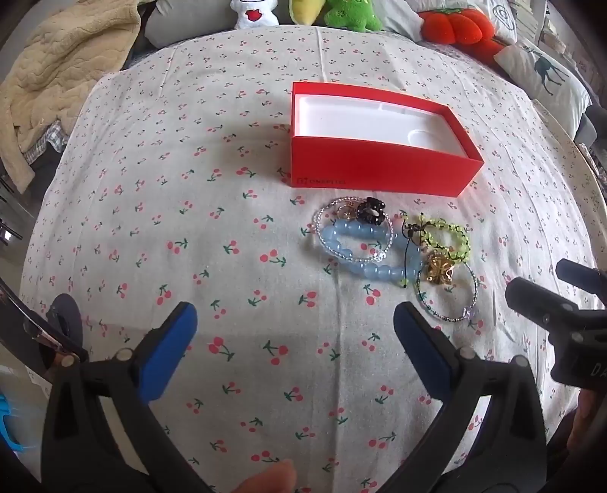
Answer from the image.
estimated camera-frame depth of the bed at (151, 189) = 7.9 in
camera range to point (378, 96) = 7.7 in
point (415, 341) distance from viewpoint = 3.1 in
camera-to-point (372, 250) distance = 6.8 in
